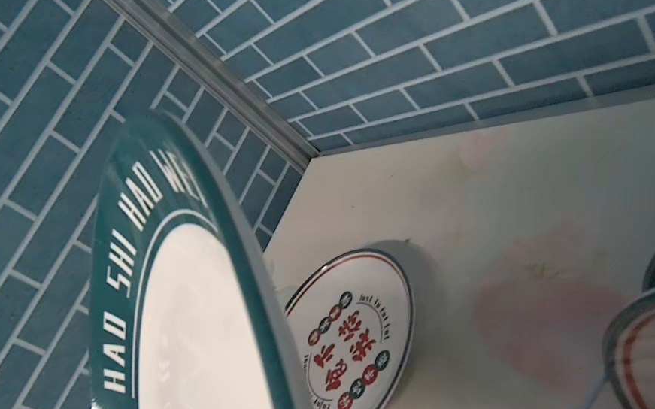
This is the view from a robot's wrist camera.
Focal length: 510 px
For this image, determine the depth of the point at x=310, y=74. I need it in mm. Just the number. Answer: 661
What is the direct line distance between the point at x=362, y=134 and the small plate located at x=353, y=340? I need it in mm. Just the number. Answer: 318
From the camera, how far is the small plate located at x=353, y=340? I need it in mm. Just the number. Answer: 483
